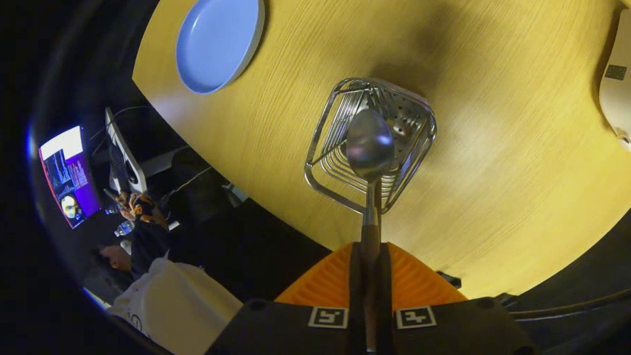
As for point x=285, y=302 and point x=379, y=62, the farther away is point x=379, y=62.
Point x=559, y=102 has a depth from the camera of 12.4 centimeters.
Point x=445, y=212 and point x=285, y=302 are 22.7 centimeters apart.
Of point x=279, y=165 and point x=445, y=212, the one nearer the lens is point x=445, y=212.
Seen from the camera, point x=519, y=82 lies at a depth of 14.1 centimeters.
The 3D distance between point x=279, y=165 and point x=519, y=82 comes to 31.3 centimeters.
